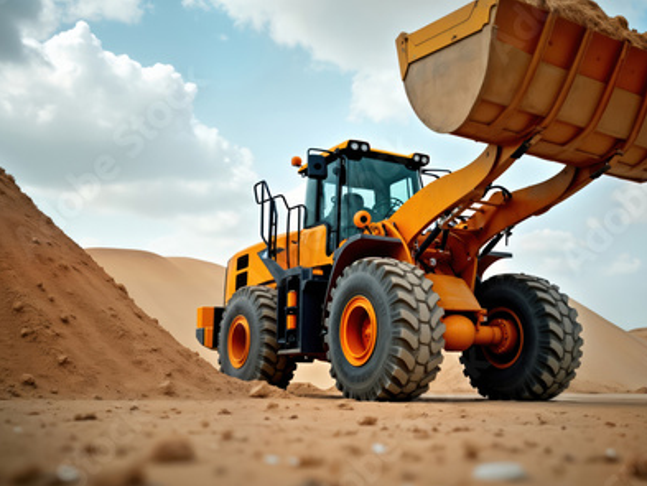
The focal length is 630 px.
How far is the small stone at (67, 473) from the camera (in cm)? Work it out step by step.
Endpoints: (55, 473), (80, 473)
True size: about 8.2 cm
Size in pixels = 80 - 55 = 25 px
Distance = focal length * true size / size in pixels = 630 * 8.2 / 25 = 206.6 cm
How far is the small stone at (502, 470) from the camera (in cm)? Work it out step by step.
Endpoints: (472, 472), (525, 470)
True size: about 18.0 cm
Size in pixels = sqrt((525 - 472)^2 + (472 - 470)^2) = 53 px
Distance = focal length * true size / size in pixels = 630 * 18.0 / 53 = 214.0 cm
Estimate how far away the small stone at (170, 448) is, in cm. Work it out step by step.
Endpoints: (150, 454), (194, 451)
True size: about 16.1 cm
Size in pixels = sqrt((194 - 150)^2 + (454 - 451)^2) = 44 px
Distance = focal length * true size / size in pixels = 630 * 16.1 / 44 = 230.5 cm
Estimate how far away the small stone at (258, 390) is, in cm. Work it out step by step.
Endpoints: (249, 390), (272, 390)
True size: about 26.2 cm
Size in pixels = 272 - 249 = 23 px
Distance = focal length * true size / size in pixels = 630 * 26.2 / 23 = 717.7 cm
